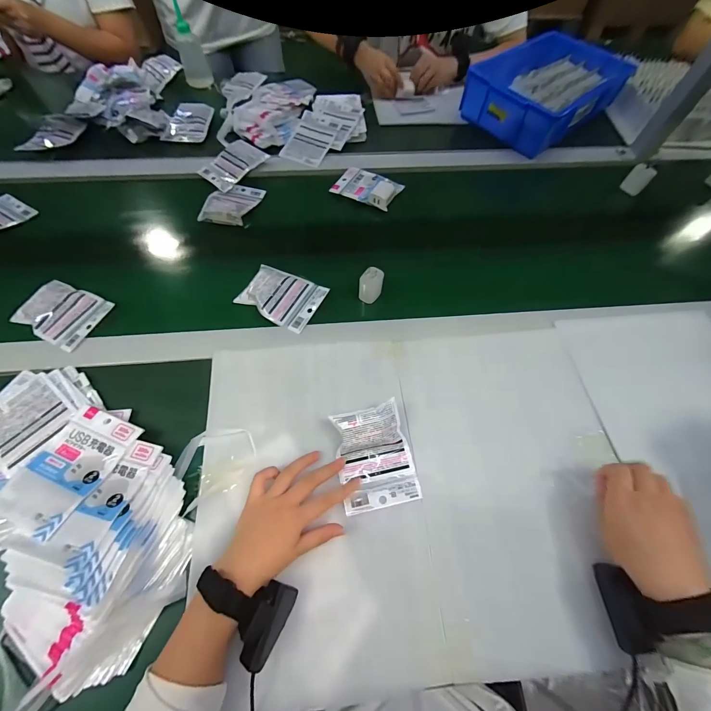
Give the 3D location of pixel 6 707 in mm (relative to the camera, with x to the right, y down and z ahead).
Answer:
(-323, 327, 301)

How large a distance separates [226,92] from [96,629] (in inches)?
40.84

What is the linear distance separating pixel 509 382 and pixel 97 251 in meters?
1.158

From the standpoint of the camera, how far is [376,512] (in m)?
0.401

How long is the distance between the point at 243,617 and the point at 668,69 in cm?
137.8

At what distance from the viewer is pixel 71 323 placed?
521 mm

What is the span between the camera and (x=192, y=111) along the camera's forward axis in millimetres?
753

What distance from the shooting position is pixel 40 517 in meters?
0.355

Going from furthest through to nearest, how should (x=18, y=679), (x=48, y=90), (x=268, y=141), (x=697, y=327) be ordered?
(x=48, y=90)
(x=268, y=141)
(x=697, y=327)
(x=18, y=679)

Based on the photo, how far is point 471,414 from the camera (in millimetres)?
456

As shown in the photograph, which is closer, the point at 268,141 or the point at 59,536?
the point at 59,536

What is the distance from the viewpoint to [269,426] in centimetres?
45.4

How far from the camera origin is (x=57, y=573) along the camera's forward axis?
32.5 centimetres

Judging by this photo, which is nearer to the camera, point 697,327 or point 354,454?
point 354,454

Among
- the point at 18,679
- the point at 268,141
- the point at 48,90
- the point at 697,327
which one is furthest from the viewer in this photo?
the point at 48,90

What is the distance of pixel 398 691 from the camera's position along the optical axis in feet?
1.103

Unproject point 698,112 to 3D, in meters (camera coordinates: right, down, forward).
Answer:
(0.807, -0.572, 0.762)

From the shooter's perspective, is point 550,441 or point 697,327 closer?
point 550,441

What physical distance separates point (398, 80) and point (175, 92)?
575mm

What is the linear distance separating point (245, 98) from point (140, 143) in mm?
268

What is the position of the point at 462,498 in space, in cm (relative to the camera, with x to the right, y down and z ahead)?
(13.4, 17.9, 40.6)

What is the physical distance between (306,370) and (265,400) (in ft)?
0.245

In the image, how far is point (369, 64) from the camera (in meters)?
0.801
